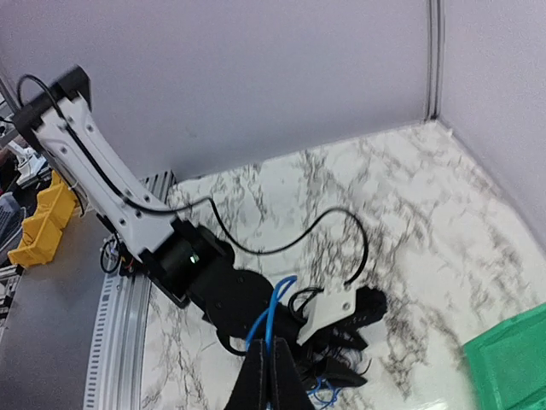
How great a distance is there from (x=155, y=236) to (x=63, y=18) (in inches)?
22.42

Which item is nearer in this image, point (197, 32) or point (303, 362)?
point (303, 362)

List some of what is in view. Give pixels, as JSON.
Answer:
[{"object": "blue cable", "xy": [271, 311]}]

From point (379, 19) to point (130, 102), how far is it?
0.599 m

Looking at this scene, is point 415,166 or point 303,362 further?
point 415,166

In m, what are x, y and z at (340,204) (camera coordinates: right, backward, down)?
(0.140, -0.540, 0.004)

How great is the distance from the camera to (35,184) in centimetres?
111.4

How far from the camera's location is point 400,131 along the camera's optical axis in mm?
648

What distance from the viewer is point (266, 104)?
0.665m

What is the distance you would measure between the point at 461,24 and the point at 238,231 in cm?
64.4

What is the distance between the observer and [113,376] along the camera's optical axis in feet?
1.297

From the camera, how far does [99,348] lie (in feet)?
1.435

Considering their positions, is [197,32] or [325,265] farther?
[197,32]

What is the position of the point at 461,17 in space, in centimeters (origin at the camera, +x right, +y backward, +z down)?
(40.9, -43.5, -38.6)

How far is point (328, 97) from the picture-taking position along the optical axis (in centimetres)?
66.3

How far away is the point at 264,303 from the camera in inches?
9.03

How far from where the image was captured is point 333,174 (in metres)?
0.601

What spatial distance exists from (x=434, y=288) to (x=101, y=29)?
791 millimetres
